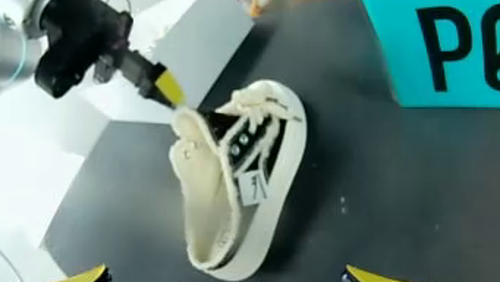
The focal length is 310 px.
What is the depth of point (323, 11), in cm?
51.4
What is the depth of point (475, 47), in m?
0.195
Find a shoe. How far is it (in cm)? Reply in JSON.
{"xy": [235, 176], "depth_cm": 30.3}
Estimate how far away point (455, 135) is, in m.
0.253
